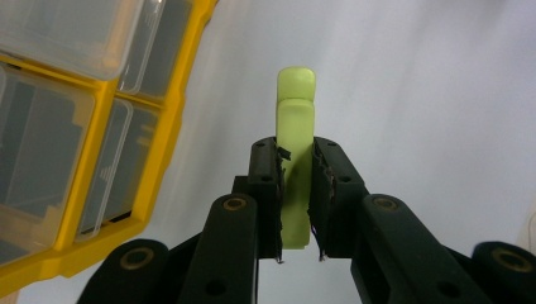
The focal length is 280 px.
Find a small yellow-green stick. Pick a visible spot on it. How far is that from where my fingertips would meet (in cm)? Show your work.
Where the fingertips would meet: pixel (291, 170), depth ≈ 11.4 cm
Small yellow-green stick: pixel (296, 81), depth ≈ 8.0 cm
Ahead = object depth - fingertip depth = 8.0 - 11.4 = -3.4 cm
Right of the fingertips ≈ -0.1 cm
Down from the fingertips ≈ -2.8 cm
Total distance = √(ahead² + right² + down²) = √((-3.4)² + (-0.1)² + (-2.8)²) = 4.4 cm
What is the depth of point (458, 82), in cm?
27.4
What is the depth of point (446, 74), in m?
0.275
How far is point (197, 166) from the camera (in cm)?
30.8
